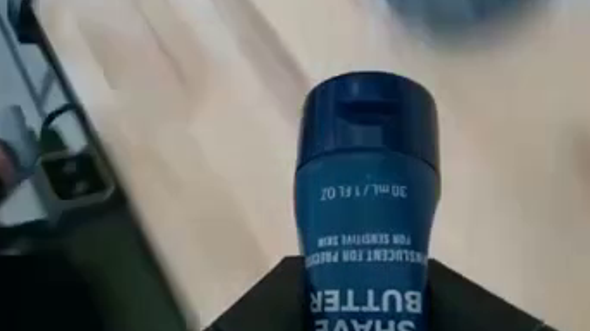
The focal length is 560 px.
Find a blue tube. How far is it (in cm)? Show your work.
Location: (368, 164)
Endpoints: (306, 281), (425, 281)
Span in the image = 425 - 306 = 119 px
Actual span ≈ 1.8 cm
Distance = focal length * actual span / span in the image = 560 * 1.8 / 119 = 8.5 cm
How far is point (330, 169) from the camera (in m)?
0.09
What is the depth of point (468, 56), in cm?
21.8
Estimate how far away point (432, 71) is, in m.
0.23
